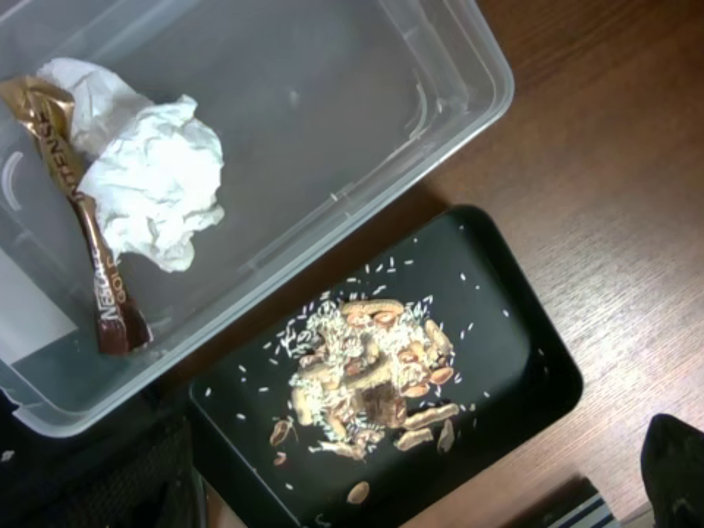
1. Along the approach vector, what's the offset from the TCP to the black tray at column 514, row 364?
About 0.255 metres.
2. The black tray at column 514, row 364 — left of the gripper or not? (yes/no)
No.
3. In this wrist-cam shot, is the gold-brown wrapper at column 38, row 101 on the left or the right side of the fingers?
Left.
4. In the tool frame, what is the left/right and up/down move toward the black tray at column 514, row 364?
0.082 metres right, 0.171 metres down.
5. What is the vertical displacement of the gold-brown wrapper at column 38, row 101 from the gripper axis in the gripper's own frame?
0.043 metres up.
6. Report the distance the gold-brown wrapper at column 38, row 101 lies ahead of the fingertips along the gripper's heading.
About 0.209 metres.
